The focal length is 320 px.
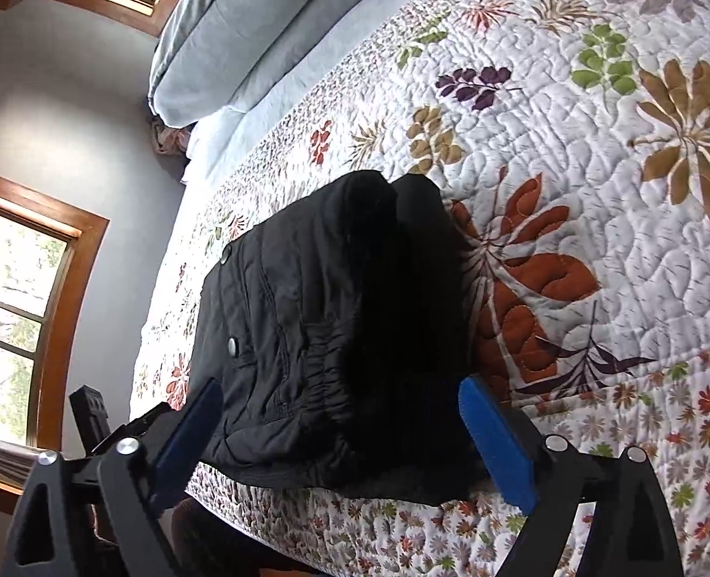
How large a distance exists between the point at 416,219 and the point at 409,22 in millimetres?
415

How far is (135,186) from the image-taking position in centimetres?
160.7

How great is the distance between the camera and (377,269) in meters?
0.174

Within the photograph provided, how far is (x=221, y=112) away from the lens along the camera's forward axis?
39.88 inches

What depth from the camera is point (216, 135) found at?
39.48 inches

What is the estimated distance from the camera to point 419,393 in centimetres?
16.4

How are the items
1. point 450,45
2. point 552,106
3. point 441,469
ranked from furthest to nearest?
point 450,45, point 552,106, point 441,469

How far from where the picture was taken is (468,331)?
20.5cm

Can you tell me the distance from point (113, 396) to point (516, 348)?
176.2 centimetres

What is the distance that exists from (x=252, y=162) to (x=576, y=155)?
71.9 centimetres

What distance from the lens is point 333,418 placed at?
0.490ft

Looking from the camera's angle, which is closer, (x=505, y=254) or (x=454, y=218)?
(x=505, y=254)

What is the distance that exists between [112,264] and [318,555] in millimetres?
1794

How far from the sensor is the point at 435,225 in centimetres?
21.8

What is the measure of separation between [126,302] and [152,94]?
3.690 ft

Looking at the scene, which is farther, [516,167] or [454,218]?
[454,218]

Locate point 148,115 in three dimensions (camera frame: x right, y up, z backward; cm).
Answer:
(-150.3, 128.4, -175.1)

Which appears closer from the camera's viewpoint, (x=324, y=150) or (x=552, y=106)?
(x=552, y=106)

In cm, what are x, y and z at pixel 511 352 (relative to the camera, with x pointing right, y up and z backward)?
(9.6, -3.9, -17.8)

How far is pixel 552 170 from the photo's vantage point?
179mm

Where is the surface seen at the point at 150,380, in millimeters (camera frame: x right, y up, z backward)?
(-584, -266, -763)

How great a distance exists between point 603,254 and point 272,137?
71.8 centimetres

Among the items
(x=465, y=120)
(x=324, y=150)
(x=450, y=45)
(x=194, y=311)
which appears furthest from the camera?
(x=194, y=311)
